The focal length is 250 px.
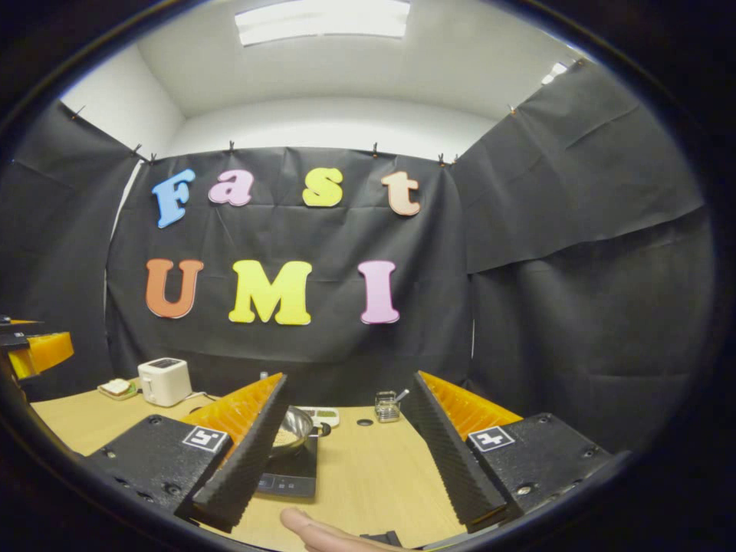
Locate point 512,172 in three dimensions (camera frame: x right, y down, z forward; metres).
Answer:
(0.606, -0.483, 0.805)

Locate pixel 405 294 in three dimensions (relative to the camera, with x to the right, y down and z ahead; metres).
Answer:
(0.168, 0.091, 1.105)

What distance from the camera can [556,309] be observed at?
61.5cm

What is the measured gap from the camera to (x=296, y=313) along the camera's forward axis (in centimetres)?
101.4

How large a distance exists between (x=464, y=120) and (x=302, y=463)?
3301 millimetres

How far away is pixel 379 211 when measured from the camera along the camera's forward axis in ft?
3.92

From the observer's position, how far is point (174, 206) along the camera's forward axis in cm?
96.9

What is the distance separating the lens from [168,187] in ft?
3.21

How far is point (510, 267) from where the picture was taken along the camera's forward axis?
33.90 inches

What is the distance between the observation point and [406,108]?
6.600 ft

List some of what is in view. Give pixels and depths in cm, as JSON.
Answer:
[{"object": "pot", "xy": [293, 429], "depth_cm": 50.3}]

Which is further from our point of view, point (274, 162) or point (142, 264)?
point (274, 162)

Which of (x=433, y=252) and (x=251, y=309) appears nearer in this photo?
(x=251, y=309)

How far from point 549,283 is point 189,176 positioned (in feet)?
5.85

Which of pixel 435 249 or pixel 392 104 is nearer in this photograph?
pixel 435 249

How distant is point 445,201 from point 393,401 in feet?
3.69

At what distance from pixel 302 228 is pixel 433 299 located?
72.0 cm

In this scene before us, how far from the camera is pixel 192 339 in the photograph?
0.87 m
